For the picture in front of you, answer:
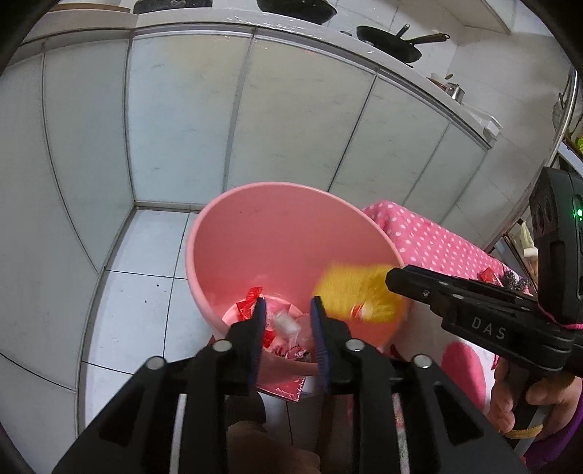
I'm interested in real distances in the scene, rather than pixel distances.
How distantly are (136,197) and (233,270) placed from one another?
722 mm

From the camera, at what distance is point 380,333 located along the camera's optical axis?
17.6cm

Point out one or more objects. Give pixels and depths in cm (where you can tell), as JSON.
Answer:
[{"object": "blurred yellow wrapper", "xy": [355, 293]}, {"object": "blurred white scrap", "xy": [286, 324]}, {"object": "pink bin", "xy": [277, 218], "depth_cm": 29.5}, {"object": "red wrapper", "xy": [486, 275]}]

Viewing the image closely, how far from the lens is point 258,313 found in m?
0.108

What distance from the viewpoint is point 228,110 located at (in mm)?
572

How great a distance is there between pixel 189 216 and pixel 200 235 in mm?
730

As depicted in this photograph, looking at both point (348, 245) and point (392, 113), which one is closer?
point (348, 245)

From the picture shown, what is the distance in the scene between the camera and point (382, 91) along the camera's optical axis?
55.9cm

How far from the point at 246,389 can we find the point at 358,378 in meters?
0.039

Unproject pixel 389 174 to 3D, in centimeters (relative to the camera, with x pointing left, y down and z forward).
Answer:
(-41.0, -29.7, 82.0)

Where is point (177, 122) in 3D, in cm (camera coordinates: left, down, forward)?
(35.2, -39.0, 56.2)

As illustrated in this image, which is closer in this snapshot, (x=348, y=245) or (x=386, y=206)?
(x=348, y=245)

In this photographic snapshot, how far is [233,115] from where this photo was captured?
58.6 cm

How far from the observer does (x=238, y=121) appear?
1.981 feet

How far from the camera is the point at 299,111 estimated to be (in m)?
0.607

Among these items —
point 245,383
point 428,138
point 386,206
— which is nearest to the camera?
point 245,383

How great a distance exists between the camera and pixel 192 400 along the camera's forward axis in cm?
5.0

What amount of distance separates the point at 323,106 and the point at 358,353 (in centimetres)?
71.6
